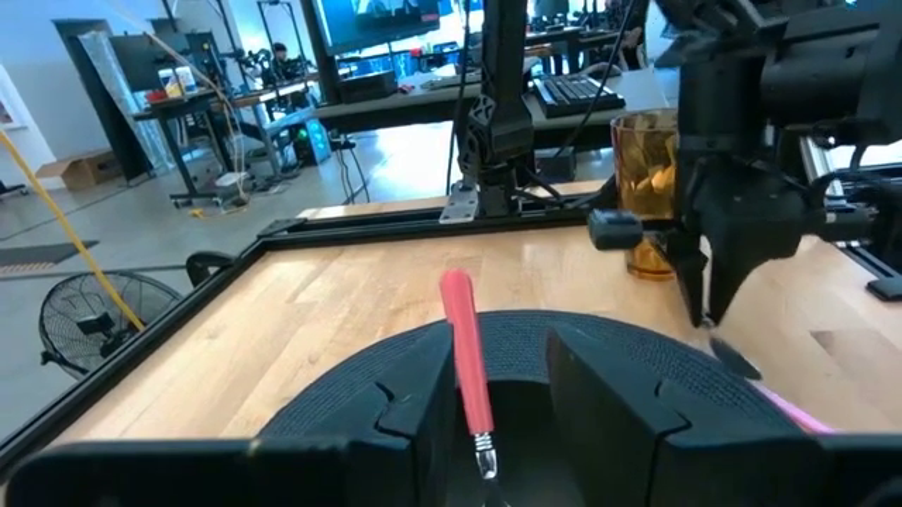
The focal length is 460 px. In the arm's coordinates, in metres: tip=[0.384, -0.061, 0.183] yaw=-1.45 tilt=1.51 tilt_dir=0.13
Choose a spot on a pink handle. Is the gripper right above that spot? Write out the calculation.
Pink handle: at (806, 416)
Going straight down, the gripper lands: below the picture
Error right in the picture ≈ 0.198 m
Error up in the picture ≈ 0.138 m
Picture right, in the arm's axes = (cos(yaw), sin(yaw)) = (cos(-1.45), sin(-1.45)) = (0.121, -0.993)
Picture up, in the arm's axes = (-sin(yaw), cos(yaw)) = (0.993, 0.121)
Move = error right * picture right + error up * picture up = 0.198 * (0.121, -0.993) + 0.138 * (0.993, 0.121) = (0.161, -0.180) m
Goal = tip + move = (0.384, -0.061) + (0.161, -0.180) = (0.545, -0.241) m
Length of the move = sqrt(0.161^2 + (-0.180)^2) = 0.241 m
Lined up (within 0.02 m)? 0.241 >= 0.02, so no
